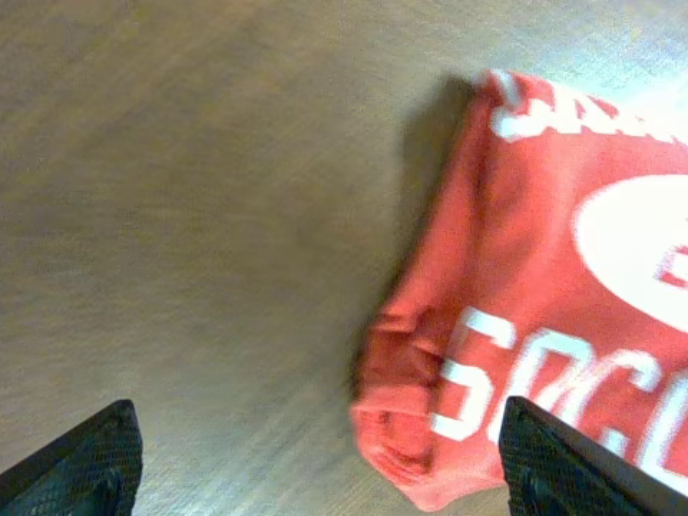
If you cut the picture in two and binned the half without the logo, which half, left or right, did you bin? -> Left.
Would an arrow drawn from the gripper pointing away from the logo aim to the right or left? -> Left.
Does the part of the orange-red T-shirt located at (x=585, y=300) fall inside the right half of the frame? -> Yes.
